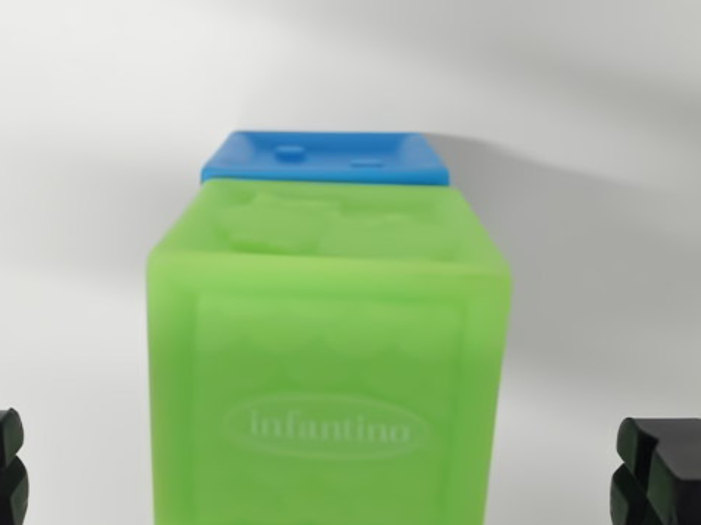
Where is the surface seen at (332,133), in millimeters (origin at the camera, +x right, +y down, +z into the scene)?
(-5, -36, 207)

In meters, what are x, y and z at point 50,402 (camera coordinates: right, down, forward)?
(-0.093, 0.043, 0.232)

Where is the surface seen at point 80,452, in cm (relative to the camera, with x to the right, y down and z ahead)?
(-8.6, 6.0, 23.8)

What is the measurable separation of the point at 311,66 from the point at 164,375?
0.114 metres

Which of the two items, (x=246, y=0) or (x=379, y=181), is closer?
(x=379, y=181)

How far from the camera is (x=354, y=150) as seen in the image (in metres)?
0.197

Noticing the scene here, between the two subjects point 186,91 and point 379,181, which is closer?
point 379,181

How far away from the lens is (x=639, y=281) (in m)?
0.223

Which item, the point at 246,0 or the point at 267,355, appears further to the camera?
the point at 246,0

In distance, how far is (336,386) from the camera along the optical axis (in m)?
0.114

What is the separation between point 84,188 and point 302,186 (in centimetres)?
8.7

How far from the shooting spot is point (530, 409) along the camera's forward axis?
23.6cm

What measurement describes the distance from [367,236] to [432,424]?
3.2cm

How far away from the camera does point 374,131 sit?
20.7 cm

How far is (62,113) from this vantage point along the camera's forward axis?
0.669ft

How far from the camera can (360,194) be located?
0.150 meters

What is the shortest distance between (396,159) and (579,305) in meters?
0.084

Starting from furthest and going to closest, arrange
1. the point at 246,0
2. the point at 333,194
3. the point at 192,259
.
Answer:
the point at 246,0 > the point at 333,194 > the point at 192,259

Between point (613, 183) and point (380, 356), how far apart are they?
12.8 cm

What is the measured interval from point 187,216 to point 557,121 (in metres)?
0.120

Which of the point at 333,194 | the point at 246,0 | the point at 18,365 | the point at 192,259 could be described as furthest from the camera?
the point at 18,365

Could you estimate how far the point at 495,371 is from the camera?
114 mm

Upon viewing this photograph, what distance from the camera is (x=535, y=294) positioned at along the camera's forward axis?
224 mm
